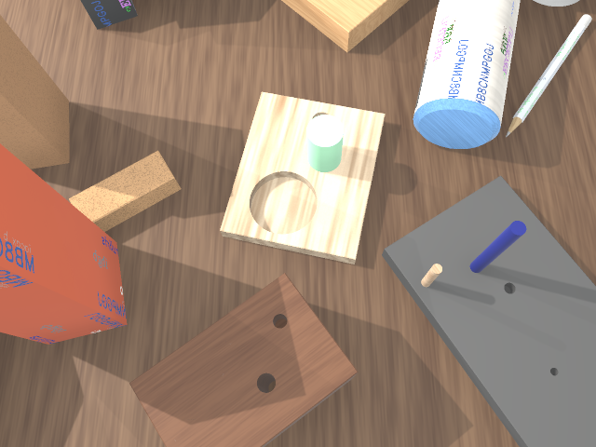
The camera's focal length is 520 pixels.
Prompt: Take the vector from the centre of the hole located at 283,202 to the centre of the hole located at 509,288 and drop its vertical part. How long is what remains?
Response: ~14 cm.

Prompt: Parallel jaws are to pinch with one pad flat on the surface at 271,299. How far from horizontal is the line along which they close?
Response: ~90 degrees.

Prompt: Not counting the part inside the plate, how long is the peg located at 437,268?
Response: ~3 cm.

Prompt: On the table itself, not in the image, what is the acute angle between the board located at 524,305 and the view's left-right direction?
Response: ~58 degrees.

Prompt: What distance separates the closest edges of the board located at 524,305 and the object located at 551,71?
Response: ~4 cm.

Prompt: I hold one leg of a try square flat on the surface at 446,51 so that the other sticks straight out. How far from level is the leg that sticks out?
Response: ~51 degrees.

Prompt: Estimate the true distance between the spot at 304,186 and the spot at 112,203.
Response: ~12 cm.

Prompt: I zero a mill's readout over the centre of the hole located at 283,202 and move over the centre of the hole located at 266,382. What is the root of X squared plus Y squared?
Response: ~11 cm.

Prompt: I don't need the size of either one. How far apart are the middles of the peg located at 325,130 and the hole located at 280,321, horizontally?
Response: ~12 cm.

